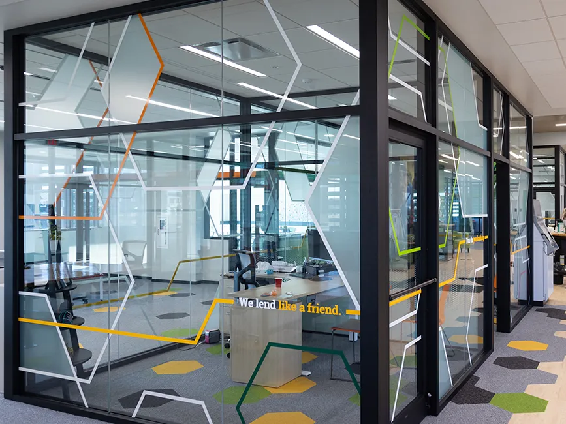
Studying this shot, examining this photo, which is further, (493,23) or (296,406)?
(493,23)

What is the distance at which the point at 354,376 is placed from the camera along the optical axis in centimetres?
309

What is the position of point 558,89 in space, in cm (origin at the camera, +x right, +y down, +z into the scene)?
(314, -139, 646)

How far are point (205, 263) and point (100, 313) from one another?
0.90 m

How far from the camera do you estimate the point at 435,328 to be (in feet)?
12.8

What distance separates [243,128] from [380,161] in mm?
850

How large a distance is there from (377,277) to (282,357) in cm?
77

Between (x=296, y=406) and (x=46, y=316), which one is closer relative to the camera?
(x=296, y=406)

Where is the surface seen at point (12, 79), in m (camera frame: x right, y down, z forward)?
(-1.99, -0.98, 4.17)

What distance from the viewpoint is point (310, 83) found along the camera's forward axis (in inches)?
123

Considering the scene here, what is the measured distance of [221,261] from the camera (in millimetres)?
3360

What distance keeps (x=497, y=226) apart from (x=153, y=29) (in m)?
4.37

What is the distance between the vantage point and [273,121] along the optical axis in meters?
3.26

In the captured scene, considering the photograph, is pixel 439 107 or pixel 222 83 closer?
pixel 222 83

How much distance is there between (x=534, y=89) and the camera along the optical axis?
643 cm

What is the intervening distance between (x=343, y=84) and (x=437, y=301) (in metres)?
1.73

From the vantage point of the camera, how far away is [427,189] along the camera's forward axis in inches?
155

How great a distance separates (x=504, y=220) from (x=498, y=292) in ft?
2.65

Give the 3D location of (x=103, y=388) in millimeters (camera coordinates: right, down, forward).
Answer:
(-1204, 1185, 3807)

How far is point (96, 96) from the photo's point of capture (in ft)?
12.6

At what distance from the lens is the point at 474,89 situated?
198 inches
